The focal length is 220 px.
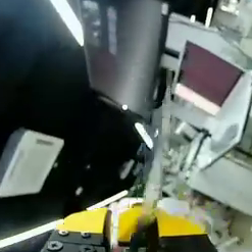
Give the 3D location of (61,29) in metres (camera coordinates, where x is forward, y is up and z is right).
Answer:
(2.210, 1.096, -0.737)

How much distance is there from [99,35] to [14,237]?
12.626ft

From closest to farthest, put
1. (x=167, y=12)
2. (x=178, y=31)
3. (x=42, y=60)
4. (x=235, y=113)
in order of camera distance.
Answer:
(x=167, y=12) → (x=235, y=113) → (x=42, y=60) → (x=178, y=31)

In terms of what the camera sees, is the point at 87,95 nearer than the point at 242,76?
No

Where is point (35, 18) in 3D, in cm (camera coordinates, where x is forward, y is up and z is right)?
(184.9, 108.1, -92.5)

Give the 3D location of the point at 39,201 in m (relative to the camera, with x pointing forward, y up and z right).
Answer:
(3.415, -1.339, -1.510)

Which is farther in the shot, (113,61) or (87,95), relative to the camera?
(87,95)

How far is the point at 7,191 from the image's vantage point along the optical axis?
230.3 centimetres

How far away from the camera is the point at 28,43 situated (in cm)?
195.0

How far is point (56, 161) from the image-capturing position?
130.95 inches

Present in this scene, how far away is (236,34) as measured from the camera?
3063 millimetres

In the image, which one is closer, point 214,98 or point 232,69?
point 232,69

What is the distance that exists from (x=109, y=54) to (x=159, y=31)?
0.273 metres

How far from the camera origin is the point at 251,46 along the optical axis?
2.917 meters

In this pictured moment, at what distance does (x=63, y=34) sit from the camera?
227.4 cm

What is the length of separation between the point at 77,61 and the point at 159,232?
2.824 metres

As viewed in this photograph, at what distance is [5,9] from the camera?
5.028 ft

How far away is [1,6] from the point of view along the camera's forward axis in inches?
58.44

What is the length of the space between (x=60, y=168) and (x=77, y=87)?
1456 millimetres

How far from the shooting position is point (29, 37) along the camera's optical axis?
6.308 feet

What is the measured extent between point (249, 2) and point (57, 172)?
400.0 cm

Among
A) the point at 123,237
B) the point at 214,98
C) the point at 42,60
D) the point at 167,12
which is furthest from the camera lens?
the point at 42,60

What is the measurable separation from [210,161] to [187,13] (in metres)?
5.017
